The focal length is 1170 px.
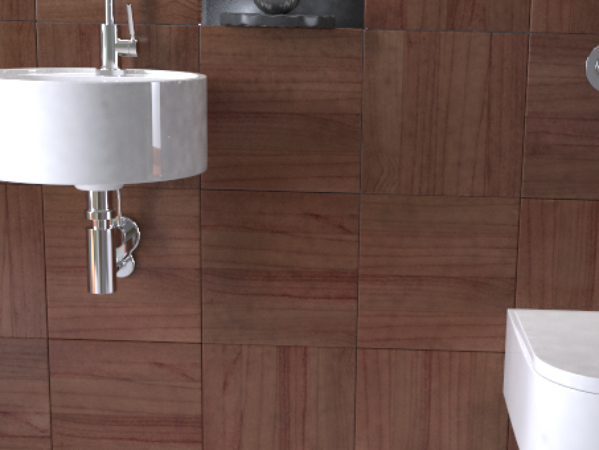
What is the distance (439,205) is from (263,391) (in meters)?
0.53

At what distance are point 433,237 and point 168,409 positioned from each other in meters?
0.65

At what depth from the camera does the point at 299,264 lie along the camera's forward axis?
2.35 meters

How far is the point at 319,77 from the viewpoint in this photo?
228cm

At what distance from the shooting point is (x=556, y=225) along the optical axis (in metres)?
2.29

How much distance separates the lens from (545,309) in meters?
2.32

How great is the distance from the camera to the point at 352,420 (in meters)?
2.40

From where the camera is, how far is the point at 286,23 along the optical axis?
2.16 metres

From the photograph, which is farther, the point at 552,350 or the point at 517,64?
the point at 517,64

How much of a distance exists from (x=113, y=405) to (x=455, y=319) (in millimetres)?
729

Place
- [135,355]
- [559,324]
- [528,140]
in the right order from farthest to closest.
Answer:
[135,355]
[528,140]
[559,324]

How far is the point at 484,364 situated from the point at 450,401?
105mm

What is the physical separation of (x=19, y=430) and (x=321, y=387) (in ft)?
2.10

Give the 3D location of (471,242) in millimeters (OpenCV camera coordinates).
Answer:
(342, 36, 2313)

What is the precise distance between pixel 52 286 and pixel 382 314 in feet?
2.20

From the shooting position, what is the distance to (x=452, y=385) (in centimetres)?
237

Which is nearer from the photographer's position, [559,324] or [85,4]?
[559,324]

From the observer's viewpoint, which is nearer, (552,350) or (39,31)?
(552,350)

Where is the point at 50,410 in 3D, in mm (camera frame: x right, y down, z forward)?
(-515, 387, 2456)

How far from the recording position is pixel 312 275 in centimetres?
235

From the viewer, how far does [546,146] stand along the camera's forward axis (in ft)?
7.42

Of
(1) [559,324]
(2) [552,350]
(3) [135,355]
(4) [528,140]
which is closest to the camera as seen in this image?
(2) [552,350]

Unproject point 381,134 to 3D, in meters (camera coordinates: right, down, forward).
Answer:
(0.16, -0.18, 2.29)
